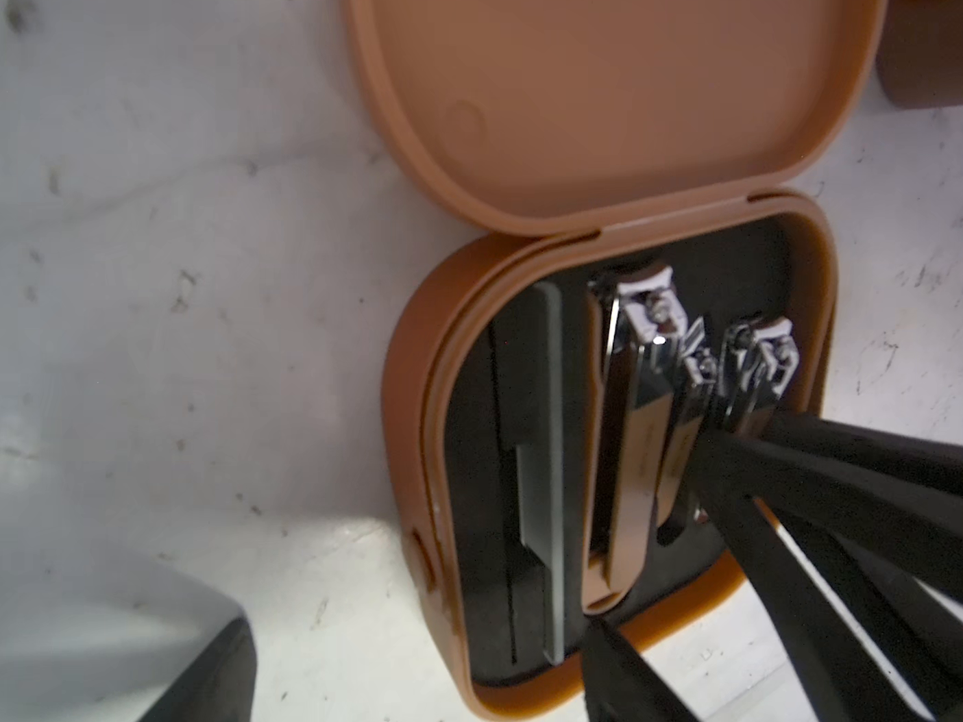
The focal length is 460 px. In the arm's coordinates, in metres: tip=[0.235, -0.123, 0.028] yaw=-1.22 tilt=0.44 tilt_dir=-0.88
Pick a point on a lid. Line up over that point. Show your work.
Lid: at (569, 105)
Going straight down, the gripper lands at: (397, 590)
Gap right in the image ~ 0.026 m
Gap up in the image ~ 0.095 m
Image right, in the arm's axes = (cos(yaw), sin(yaw)) = (cos(-1.22), sin(-1.22)) = (0.344, -0.939)
Image up, in the arm's axes = (-sin(yaw), cos(yaw)) = (0.939, 0.344)
Move = gap right * image right + gap up * image up = 0.026 * (0.344, -0.939) + 0.095 * (0.939, 0.344) = (0.098, 0.008) m
New position = tip + move = (0.235, -0.123) + (0.098, 0.008) = (0.333, -0.115) m
Distance to move = sqrt(0.098**2 + 0.008**2) = 0.098 m
Lined up before moving (within 0.02 m)? 0.098 >= 0.02, so no
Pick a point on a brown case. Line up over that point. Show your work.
Brown case: at (610, 117)
Going straight down, the gripper lands at: (397, 590)
Gap right in the image ~ 0.035 m
Gap up in the image ~ 0.094 m
Image right, in the arm's axes = (cos(yaw), sin(yaw)) = (cos(-1.22), sin(-1.22)) = (0.344, -0.939)
Image up, in the arm's axes = (-sin(yaw), cos(yaw)) = (0.939, 0.344)
Move = gap right * image right + gap up * image up = 0.035 * (0.344, -0.939) + 0.094 * (0.939, 0.344) = (0.100, -0.001) m
New position = tip + move = (0.235, -0.123) + (0.100, -0.001) = (0.335, -0.124) m
Distance to move = sqrt(0.100**2 + (-0.001)**2) = 0.100 m
Lined up before moving (within 0.02 m)? 0.100 >= 0.02, so no
